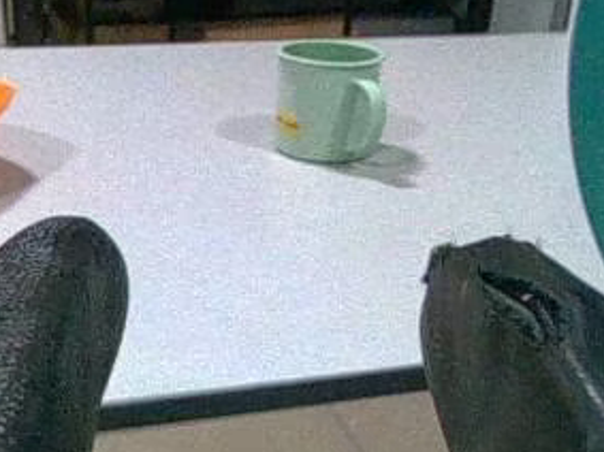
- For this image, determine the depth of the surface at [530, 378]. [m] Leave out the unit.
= 0.076
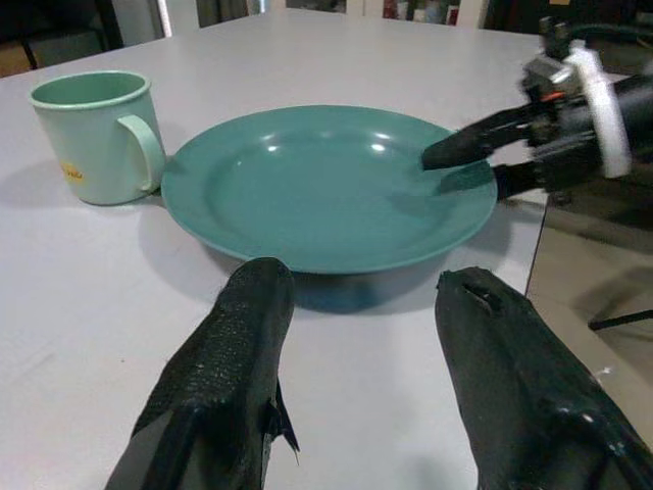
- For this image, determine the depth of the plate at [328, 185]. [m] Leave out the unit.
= 0.323
